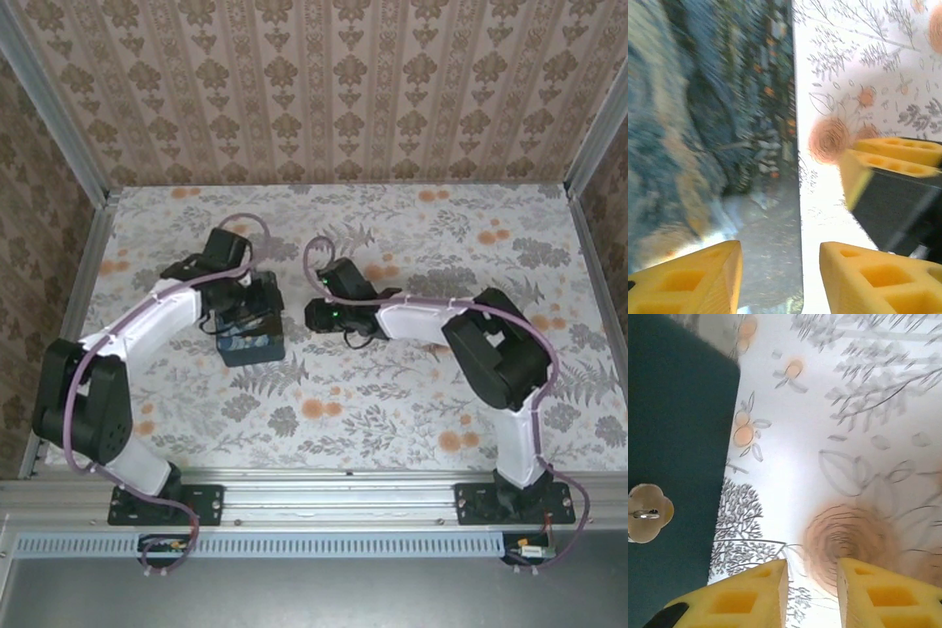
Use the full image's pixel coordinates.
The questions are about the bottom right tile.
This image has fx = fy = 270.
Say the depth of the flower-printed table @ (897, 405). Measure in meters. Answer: It's roughly 0.106 meters from the lens.
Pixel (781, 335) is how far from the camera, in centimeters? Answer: 13.9 centimeters from the camera.
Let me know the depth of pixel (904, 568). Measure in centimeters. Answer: 9.9 centimeters.
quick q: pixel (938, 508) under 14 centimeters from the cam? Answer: yes
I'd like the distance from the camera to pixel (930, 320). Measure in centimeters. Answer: That's 10.2 centimeters.
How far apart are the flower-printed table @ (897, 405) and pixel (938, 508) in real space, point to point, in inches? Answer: Estimated: 1.7 inches.
